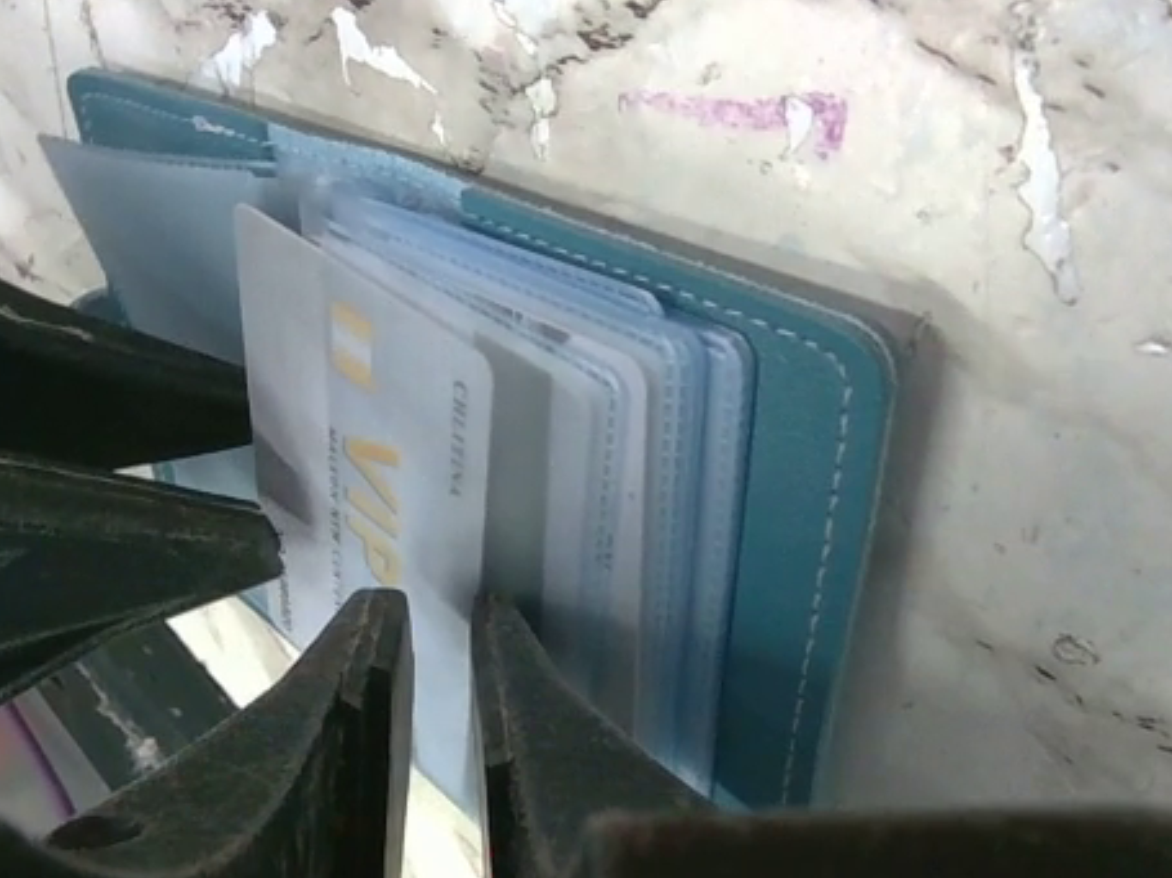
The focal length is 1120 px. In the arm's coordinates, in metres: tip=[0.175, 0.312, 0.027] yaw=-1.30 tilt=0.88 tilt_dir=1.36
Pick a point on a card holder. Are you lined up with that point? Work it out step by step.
Card holder: pixel (825, 364)
Spot straight below the gripper: (467, 599)
Error right in the image: about 0.045 m
Error up in the image: about 0.048 m
Image right, in the arm's axes = (cos(yaw), sin(yaw)) = (cos(-1.30), sin(-1.30)) = (0.267, -0.964)
Image up, in the arm's axes = (-sin(yaw), cos(yaw)) = (0.964, 0.267)
Move = error right * image right + error up * image up = 0.045 * (0.267, -0.964) + 0.048 * (0.964, 0.267) = (0.058, -0.031) m
Target = tip + move = (0.175, 0.312) + (0.058, -0.031) = (0.233, 0.281) m
Distance to move = sqrt(0.058^2 + (-0.031)^2) = 0.066 m
Lined up (within 0.02 m)? 0.066 >= 0.02, so no
